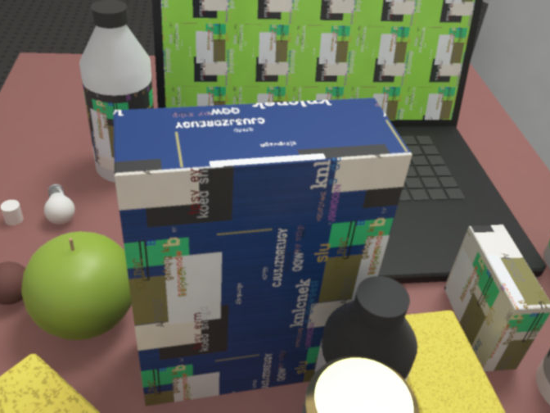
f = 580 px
### What is the distance between the camera and the box @ (249, 234)? Use mm.
310

### Camera-to-bottle @ (112, 78) range? Use mm.
502

### Check whether the distance from the camera to the spot at pixel (464, 38) exceeds 400 mm. Write 1 for yes and 0 for no.
1

### Distance of the cap @ (11, 212) from the lens? Use mm.
511

### I wonder if the spot at pixel (387, 82) is further away from the camera than the spot at pixel (481, 267). Write 1 for yes and 0 for no.
1

### What is the depth value of the spot at pixel (103, 29)? Use mm.
492

